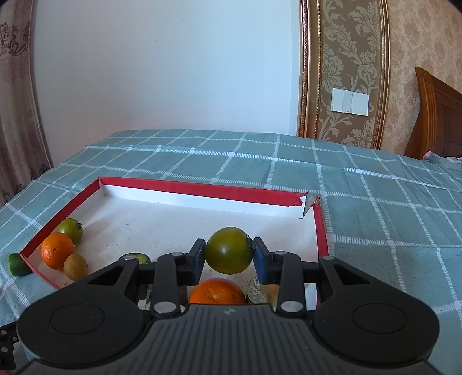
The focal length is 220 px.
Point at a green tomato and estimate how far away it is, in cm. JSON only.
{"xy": [229, 250], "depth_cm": 12.4}
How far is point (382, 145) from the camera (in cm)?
81.4
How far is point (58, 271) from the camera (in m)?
0.176
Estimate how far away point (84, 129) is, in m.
0.801
